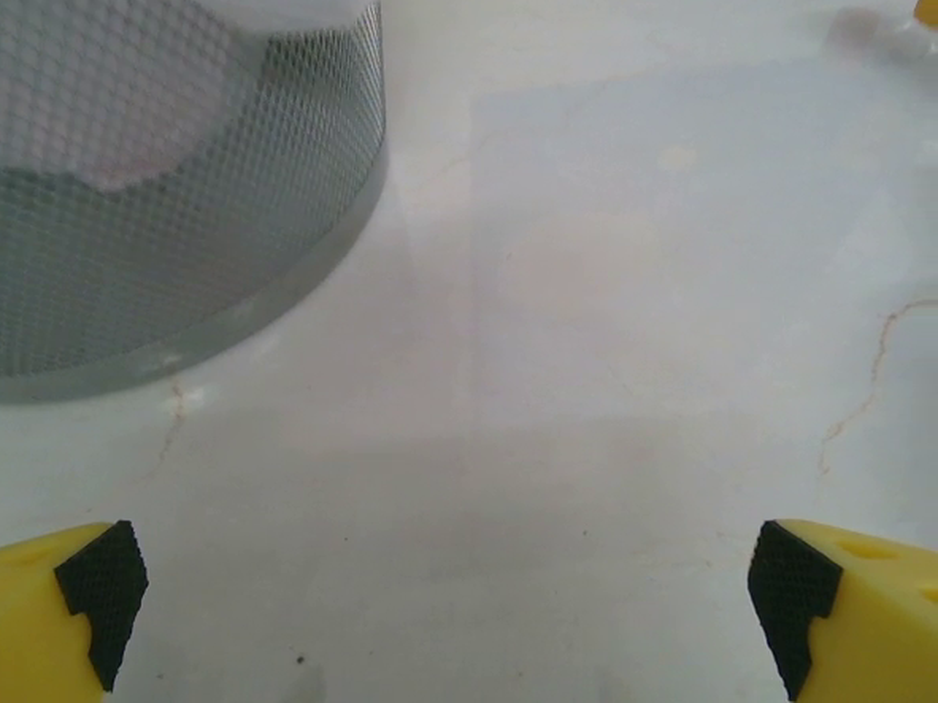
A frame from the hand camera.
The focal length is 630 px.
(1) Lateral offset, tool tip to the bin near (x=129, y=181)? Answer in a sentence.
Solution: The off-center distance of the bin near (x=129, y=181) from the gripper centerline is 67 mm to the left.
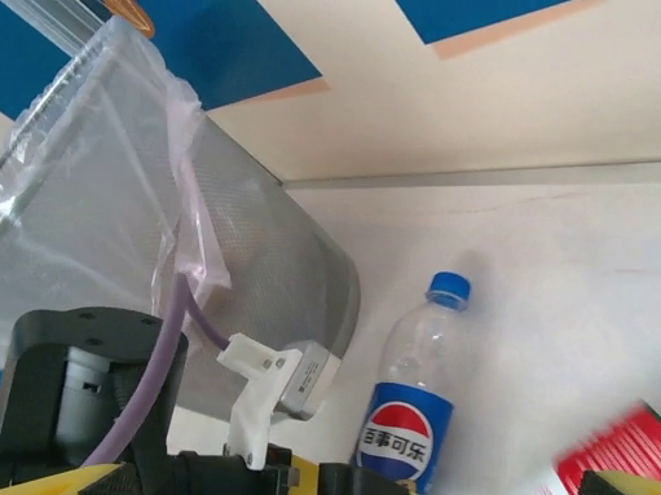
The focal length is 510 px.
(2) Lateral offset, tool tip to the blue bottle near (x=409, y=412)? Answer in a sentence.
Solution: The off-center distance of the blue bottle near (x=409, y=412) from the gripper centerline is 34 mm to the right.
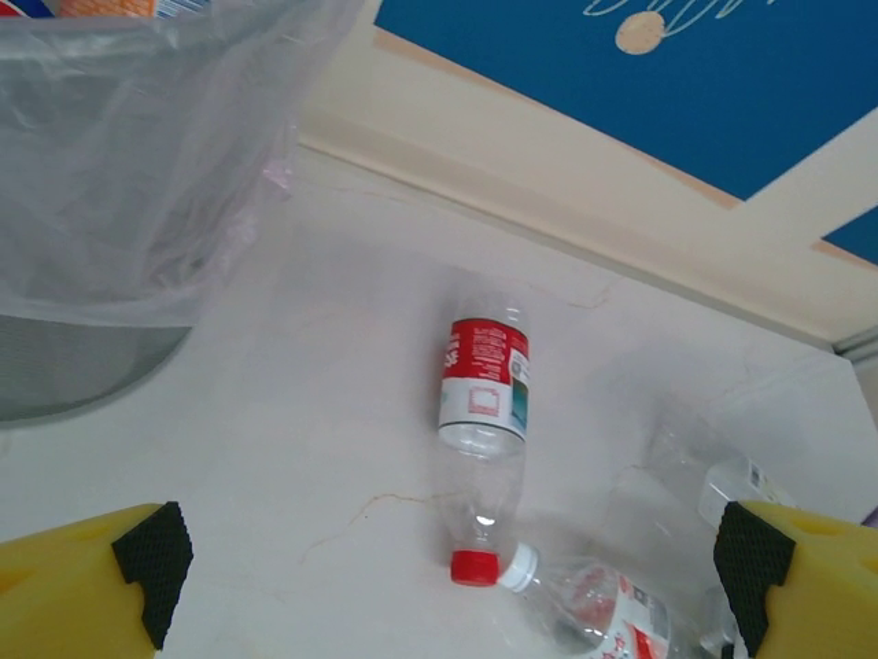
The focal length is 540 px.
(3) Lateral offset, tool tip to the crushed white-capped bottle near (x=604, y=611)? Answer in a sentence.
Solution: The off-center distance of the crushed white-capped bottle near (x=604, y=611) from the gripper centerline is 108 mm to the right.
